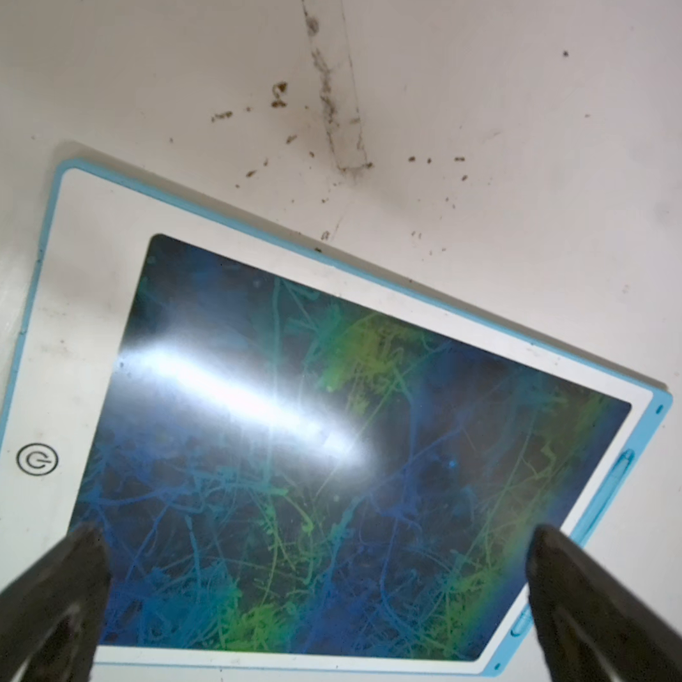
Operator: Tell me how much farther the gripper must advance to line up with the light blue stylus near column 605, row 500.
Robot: 9.8 cm ahead.
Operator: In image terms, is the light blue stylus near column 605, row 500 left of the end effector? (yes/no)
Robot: No
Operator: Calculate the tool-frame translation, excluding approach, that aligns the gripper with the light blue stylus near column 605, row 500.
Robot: You'd move 15.5 cm to the right and 10.4 cm down.
